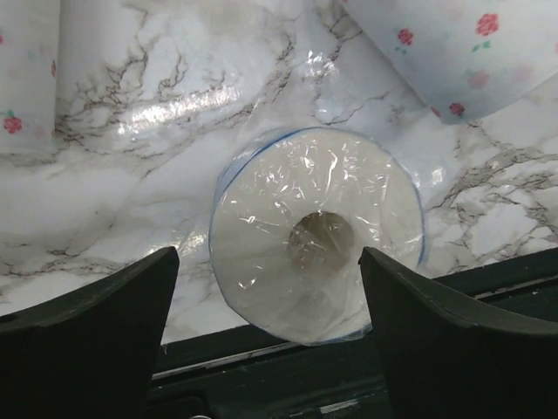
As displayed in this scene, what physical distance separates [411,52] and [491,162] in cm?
13.7

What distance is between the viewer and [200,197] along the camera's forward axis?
266mm

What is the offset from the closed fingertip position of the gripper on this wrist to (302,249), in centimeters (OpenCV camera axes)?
(1.6, -0.2, 1.2)

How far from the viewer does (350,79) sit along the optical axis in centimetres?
25.1

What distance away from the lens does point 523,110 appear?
264 mm

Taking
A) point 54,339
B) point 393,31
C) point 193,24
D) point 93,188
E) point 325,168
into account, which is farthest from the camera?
point 93,188

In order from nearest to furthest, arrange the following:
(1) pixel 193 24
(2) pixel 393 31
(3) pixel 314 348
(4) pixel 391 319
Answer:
(4) pixel 391 319 → (2) pixel 393 31 → (1) pixel 193 24 → (3) pixel 314 348

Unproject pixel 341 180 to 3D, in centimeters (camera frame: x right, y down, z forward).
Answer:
(2.7, -1.5, 15.6)

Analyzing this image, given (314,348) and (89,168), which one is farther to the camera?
(314,348)

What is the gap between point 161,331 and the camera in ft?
0.441

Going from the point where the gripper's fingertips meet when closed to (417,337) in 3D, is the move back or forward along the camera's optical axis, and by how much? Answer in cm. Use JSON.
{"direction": "back", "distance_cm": 5.8}

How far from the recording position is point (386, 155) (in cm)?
15.6

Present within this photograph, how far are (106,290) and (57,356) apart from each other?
26 millimetres

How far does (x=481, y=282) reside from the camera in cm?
29.9

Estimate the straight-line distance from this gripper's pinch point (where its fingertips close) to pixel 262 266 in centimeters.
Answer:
1.4

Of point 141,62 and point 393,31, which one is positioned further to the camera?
point 141,62

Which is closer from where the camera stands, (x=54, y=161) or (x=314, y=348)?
(x=54, y=161)

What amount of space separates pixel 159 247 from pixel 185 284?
0.122ft

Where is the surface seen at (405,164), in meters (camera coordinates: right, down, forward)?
(0.098, -0.039, 0.268)

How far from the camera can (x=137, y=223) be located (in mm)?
268

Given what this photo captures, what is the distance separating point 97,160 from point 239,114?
112 millimetres

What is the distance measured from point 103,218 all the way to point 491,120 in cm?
31.3

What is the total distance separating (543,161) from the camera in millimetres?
274

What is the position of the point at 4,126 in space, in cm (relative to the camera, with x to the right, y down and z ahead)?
(-14.5, -4.6, 17.7)

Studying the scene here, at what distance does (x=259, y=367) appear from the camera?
12.07 inches

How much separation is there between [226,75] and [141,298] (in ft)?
0.603

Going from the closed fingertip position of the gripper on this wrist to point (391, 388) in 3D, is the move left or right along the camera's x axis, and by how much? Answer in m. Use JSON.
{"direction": "right", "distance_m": 0.043}
